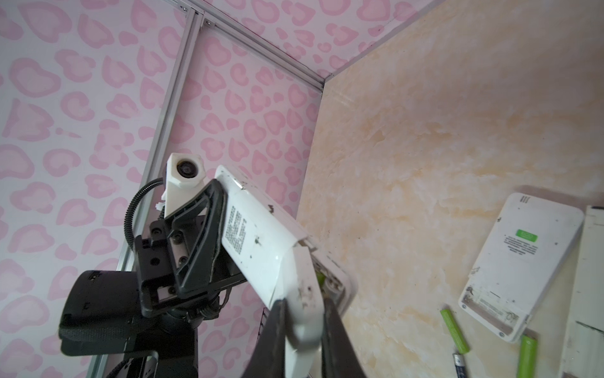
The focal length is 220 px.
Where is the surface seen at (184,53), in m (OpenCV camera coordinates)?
(-0.295, -0.319, 0.540)

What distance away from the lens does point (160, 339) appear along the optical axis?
0.773ft

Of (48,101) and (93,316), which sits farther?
(48,101)

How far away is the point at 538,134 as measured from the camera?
9.40 inches

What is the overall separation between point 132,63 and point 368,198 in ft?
2.04

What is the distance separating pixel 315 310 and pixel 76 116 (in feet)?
2.19

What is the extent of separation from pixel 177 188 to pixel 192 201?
7.1 centimetres

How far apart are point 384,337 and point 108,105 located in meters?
0.72

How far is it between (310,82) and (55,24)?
613 millimetres

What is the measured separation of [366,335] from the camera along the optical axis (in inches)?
14.17

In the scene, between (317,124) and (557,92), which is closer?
(557,92)

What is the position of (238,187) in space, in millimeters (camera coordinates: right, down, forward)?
(-44, -1, 149)

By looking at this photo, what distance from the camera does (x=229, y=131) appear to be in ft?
2.07

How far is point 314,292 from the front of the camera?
0.09 meters

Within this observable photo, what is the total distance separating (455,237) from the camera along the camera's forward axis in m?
0.28

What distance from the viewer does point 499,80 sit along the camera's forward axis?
28.4cm

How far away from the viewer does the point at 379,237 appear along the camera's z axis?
385mm

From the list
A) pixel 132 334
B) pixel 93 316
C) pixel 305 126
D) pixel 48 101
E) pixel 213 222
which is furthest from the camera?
pixel 305 126

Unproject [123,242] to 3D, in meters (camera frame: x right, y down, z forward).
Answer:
(-0.432, 0.121, 0.519)

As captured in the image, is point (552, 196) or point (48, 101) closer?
point (552, 196)

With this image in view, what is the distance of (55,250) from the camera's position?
465mm

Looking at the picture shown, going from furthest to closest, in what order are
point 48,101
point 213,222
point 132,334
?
1. point 48,101
2. point 132,334
3. point 213,222

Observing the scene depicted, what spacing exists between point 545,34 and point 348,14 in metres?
0.37
